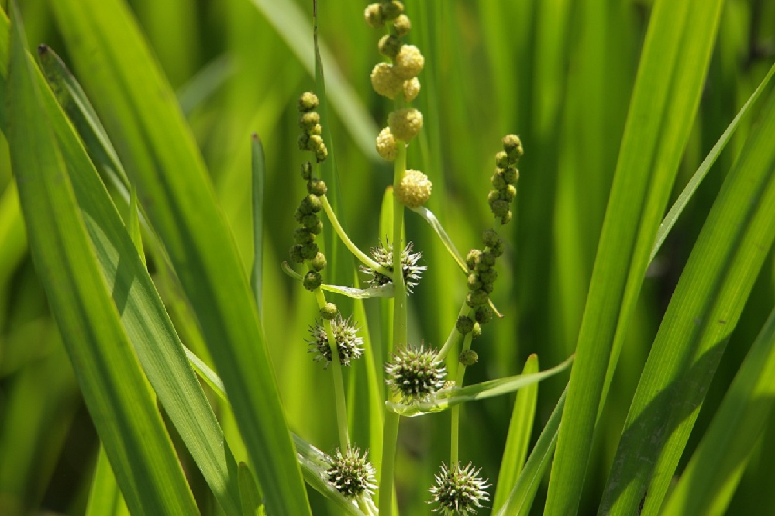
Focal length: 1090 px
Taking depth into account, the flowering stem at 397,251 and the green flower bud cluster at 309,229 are 1.1 inches apart.
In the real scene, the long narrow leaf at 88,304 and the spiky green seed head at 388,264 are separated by 3.8 inches, point to point.
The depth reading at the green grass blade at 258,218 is 14.0 inches.
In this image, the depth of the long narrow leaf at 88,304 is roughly 11.3 inches.
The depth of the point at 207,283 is 10.5 inches.
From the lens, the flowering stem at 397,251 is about 12.5 inches away.
